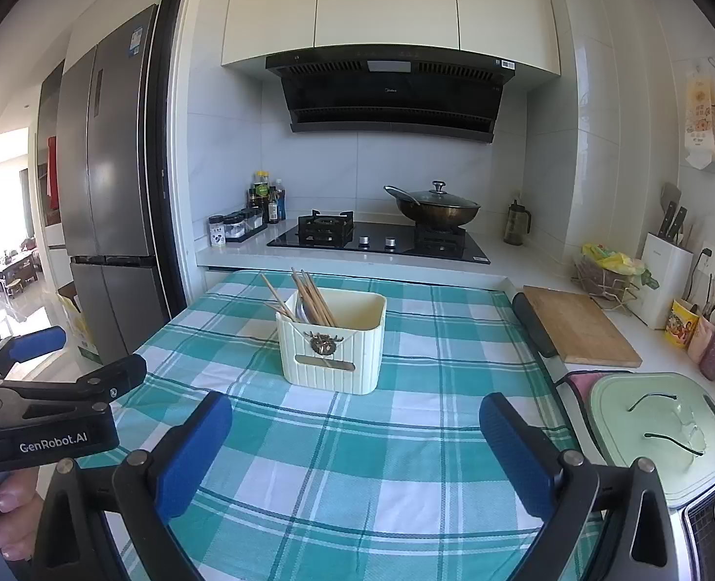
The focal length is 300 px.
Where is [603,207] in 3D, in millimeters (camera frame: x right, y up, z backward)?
(828, 292, -729)

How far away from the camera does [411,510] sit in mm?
280

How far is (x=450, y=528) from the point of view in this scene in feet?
0.826

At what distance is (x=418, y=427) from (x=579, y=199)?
34.63 inches

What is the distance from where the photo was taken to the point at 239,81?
38.90 inches

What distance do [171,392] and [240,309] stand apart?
313 mm

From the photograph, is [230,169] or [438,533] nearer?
[438,533]

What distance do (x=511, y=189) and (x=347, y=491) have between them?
1380 mm

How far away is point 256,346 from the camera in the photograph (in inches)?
22.73

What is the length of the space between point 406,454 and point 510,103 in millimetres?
1443

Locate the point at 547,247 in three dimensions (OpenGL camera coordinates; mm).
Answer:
(704, 168, -947)

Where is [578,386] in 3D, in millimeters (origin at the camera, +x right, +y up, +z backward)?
(357, -149, -369)

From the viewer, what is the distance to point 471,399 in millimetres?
452

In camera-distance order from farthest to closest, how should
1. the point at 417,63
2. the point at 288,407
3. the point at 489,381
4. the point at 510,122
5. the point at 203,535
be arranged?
the point at 510,122, the point at 417,63, the point at 489,381, the point at 288,407, the point at 203,535

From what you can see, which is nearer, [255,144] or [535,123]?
[535,123]

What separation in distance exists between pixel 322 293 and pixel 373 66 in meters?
0.914

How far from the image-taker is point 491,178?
122.3cm

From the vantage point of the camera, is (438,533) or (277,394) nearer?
(438,533)

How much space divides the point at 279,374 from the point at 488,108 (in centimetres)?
120.2

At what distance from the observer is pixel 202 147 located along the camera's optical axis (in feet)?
2.893

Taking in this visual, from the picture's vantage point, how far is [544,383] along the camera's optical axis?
1.519 ft

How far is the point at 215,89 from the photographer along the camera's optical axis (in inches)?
33.76

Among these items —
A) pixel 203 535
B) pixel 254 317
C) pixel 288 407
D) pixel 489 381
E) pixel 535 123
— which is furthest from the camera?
pixel 535 123
